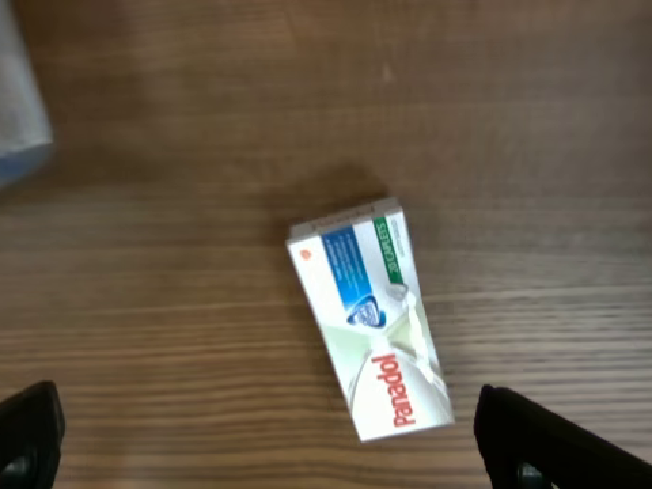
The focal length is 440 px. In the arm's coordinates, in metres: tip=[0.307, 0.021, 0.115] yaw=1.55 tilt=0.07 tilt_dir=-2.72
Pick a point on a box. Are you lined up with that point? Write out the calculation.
Box: pixel (352, 256)
Where the gripper would land: (288, 232)
Gap right in the picture ≈ 0.028 m
Gap up in the picture ≈ -0.006 m
Picture right, in the arm's axes = (cos(yaw), sin(yaw)) = (cos(1.55), sin(1.55)) = (0.021, 1.000)
Picture up, in the arm's axes = (-sin(yaw), cos(yaw)) = (-1.000, 0.021)
Move = gap right × picture right + gap up × picture up = 0.028 × (0.021, 1.000) + (-0.006) × (-1.000, 0.021) = (0.007, 0.028) m
New position = tip + move = (0.307, 0.021) + (0.007, 0.028) = (0.314, 0.049) m
Distance to move = √(0.007² + 0.028²) = 0.029 m
Lined up (within 0.02 m)? 0.029 ≥ 0.02, so no
